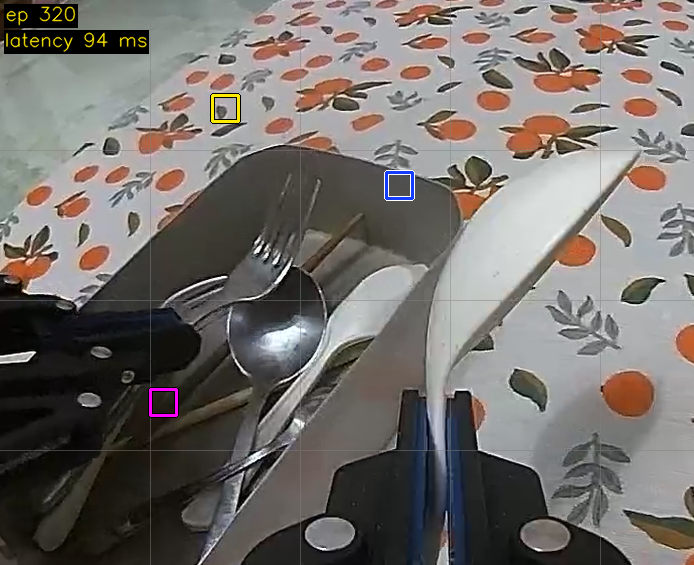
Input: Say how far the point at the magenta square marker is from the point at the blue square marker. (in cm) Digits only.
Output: 14.0
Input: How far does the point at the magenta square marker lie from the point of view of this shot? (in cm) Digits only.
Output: 26.1
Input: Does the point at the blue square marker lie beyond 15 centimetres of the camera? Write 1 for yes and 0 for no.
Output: 1
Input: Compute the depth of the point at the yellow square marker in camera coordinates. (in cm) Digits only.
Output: 45.2
